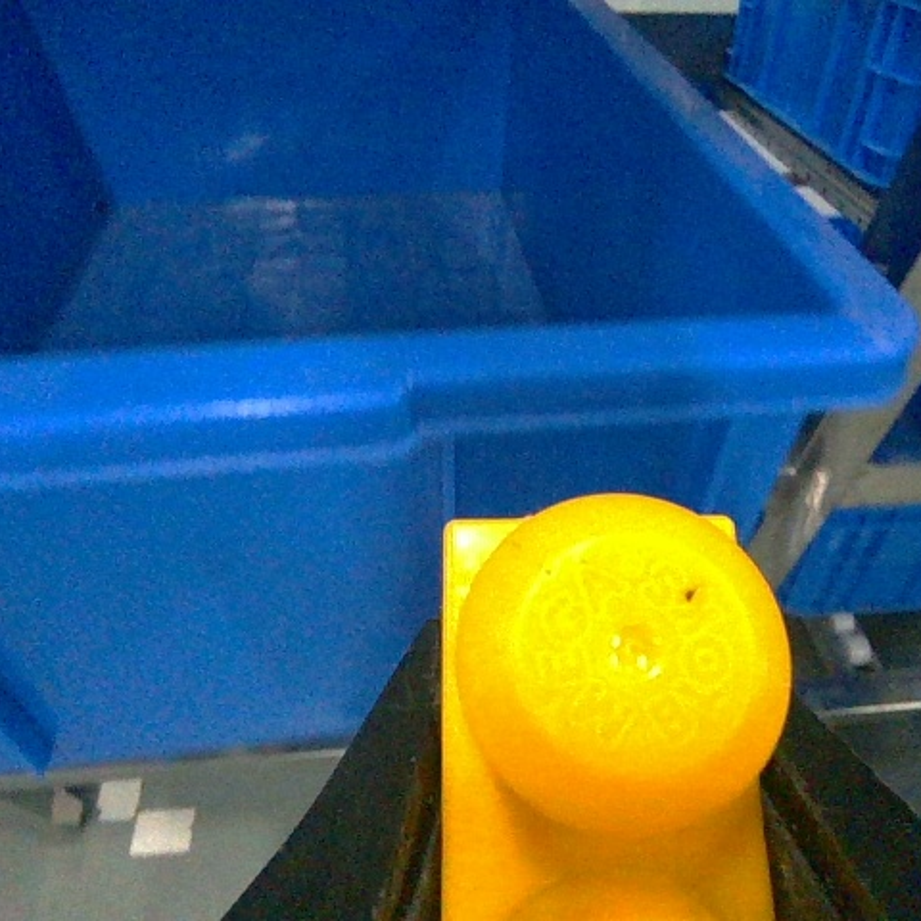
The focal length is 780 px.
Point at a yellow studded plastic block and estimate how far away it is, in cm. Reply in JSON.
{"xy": [618, 653], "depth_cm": 6.2}
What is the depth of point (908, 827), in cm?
6.5
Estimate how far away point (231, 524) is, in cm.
17.7
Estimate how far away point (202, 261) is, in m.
0.524
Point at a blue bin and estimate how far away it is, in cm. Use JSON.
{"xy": [256, 292], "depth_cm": 49.8}
